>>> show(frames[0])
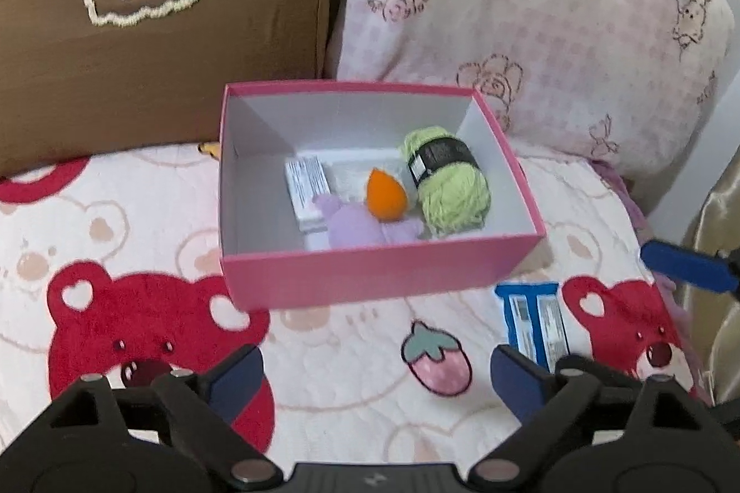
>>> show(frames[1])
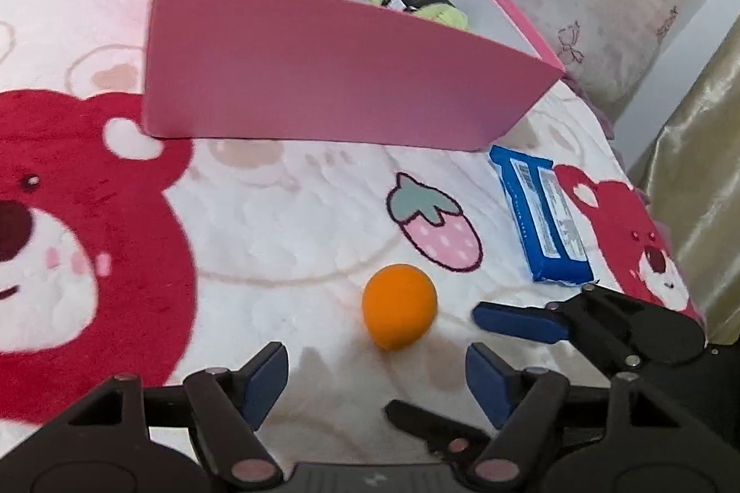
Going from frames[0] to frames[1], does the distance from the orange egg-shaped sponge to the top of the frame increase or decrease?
increase

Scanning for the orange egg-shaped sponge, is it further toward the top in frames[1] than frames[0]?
no

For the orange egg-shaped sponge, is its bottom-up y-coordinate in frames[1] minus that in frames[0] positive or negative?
negative

